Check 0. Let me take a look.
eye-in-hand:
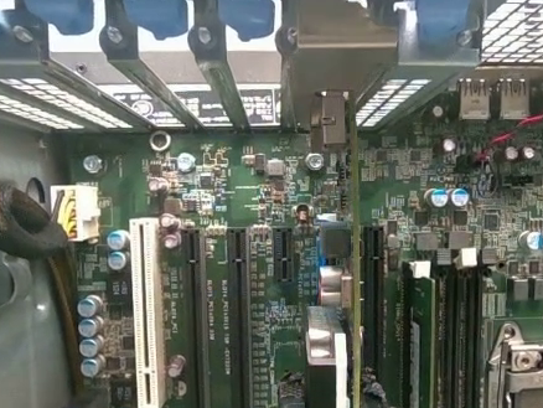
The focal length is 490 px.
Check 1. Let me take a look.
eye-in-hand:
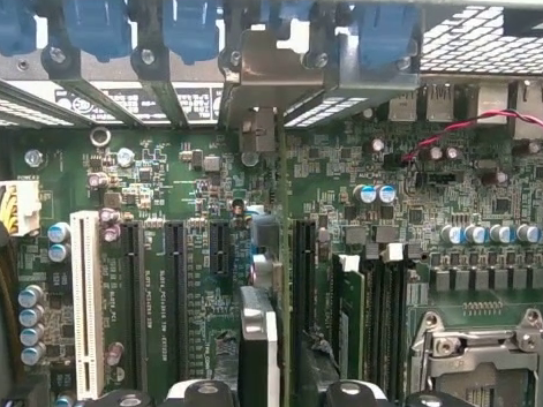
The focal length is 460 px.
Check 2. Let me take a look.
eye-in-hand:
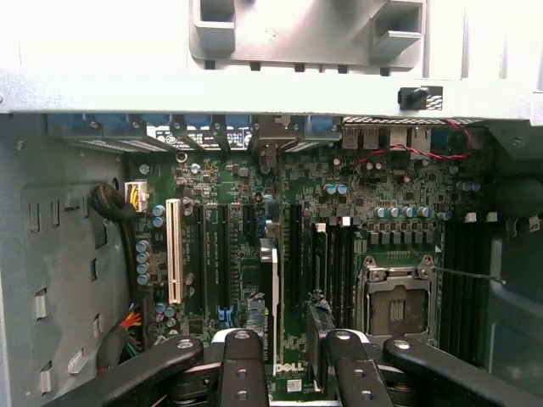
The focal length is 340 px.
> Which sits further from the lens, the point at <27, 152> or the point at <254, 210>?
point at <254, 210>
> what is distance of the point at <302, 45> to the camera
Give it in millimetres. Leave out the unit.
294
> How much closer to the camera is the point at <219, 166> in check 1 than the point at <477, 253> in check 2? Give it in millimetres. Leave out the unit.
91
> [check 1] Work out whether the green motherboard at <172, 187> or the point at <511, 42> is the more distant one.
green motherboard at <172, 187>
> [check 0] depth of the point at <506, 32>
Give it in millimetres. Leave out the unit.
156
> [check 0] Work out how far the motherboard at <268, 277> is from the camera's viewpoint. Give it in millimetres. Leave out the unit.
226
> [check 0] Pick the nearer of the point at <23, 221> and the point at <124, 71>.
point at <124, 71>
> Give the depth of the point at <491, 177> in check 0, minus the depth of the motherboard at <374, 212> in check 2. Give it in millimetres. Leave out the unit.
-72
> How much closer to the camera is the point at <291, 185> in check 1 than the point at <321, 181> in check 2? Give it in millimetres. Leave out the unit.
69
